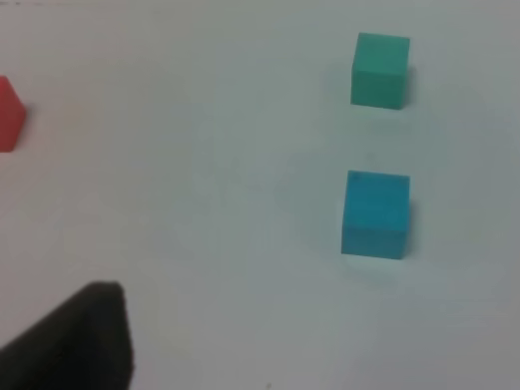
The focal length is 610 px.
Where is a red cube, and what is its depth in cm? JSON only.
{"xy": [12, 110], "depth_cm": 45.7}
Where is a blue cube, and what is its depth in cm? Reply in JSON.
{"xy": [375, 224], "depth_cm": 38.0}
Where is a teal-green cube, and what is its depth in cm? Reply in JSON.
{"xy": [380, 65], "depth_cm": 46.7}
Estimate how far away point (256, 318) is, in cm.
38.1
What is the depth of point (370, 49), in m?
0.477
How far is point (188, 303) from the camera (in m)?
0.386
